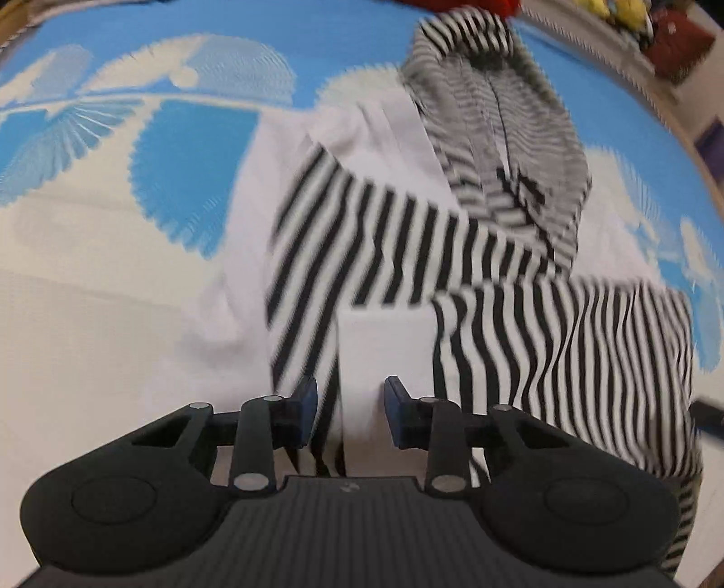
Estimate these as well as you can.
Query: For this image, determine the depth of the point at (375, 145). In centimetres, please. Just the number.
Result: 26.7
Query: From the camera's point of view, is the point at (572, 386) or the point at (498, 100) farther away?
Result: point at (498, 100)
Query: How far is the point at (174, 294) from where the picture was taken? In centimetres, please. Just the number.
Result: 19.6
